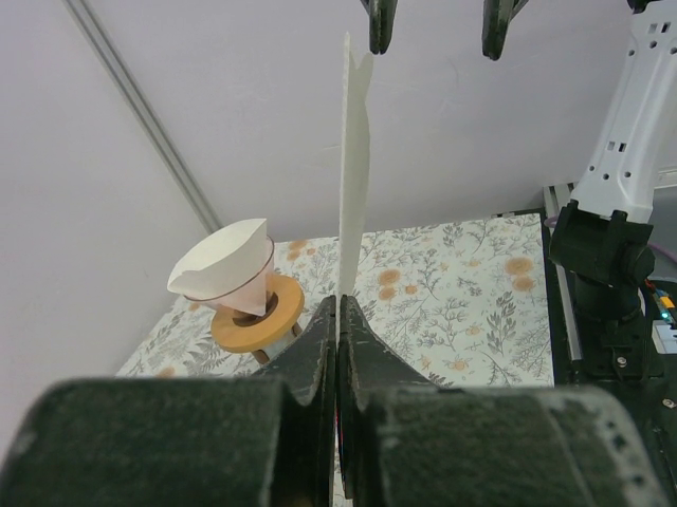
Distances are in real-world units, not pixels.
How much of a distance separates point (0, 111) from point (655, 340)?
93.9 cm

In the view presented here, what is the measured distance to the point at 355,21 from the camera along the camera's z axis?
0.66 metres

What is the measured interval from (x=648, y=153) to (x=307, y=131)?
1.863 feet

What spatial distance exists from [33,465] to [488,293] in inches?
23.91

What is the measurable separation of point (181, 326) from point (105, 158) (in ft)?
1.15

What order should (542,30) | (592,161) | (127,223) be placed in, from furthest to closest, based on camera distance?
(127,223) > (542,30) > (592,161)

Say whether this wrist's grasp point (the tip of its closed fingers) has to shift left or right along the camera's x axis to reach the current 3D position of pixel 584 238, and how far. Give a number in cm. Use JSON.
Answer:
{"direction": "right", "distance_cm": 24.7}

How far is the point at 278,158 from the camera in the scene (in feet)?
2.80

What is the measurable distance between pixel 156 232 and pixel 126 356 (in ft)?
0.84

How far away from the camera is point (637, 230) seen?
394mm

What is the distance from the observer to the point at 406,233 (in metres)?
0.78

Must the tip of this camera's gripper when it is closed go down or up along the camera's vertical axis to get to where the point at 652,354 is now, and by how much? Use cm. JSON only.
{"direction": "down", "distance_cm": 8.5}

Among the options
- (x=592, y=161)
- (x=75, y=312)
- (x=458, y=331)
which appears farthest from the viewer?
(x=75, y=312)

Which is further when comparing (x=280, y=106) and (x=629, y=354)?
(x=280, y=106)

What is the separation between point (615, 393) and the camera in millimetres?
419

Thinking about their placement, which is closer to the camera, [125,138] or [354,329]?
[354,329]

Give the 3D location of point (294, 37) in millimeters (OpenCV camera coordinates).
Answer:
(-85, -368, 698)

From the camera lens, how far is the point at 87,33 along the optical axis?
76.2 cm

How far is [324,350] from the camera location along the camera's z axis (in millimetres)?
96

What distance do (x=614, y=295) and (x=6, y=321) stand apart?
813 millimetres

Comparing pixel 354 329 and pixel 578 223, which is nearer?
pixel 354 329

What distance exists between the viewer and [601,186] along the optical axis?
406 mm

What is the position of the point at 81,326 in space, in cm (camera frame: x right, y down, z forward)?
(-45.2, 12.5, 70.6)

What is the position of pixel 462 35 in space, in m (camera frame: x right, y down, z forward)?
(0.181, -0.336, 0.630)

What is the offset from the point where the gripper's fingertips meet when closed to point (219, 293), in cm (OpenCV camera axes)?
(-12.9, 2.1, 28.4)

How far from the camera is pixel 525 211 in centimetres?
73.8

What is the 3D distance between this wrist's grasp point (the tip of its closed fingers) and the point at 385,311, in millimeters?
494
